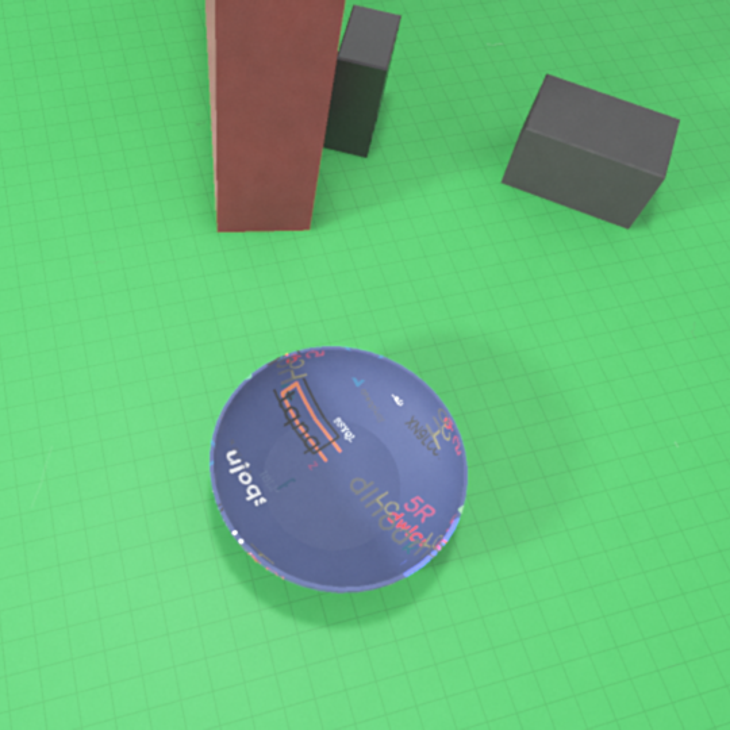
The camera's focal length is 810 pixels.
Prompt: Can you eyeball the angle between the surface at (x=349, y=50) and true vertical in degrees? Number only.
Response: 89

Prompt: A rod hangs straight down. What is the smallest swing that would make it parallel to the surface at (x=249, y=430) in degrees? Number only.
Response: 51

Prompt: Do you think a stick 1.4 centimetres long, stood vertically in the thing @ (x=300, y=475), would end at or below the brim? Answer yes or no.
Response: Yes

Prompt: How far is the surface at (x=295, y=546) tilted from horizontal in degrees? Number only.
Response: 28

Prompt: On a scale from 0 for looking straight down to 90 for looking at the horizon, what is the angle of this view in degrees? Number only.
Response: 29

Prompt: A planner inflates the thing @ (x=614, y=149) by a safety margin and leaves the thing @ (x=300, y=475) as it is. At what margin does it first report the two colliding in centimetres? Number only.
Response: 12.7

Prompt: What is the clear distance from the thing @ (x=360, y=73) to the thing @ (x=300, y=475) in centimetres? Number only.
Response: 11.7

